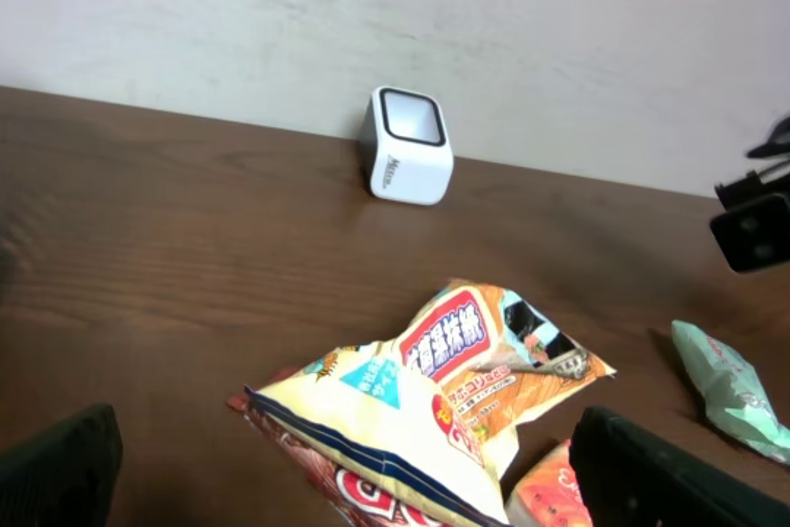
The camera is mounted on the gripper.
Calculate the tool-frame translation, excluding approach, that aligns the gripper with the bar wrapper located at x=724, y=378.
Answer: 291 millimetres to the right, 163 millimetres down
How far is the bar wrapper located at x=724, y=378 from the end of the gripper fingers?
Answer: 395 millimetres
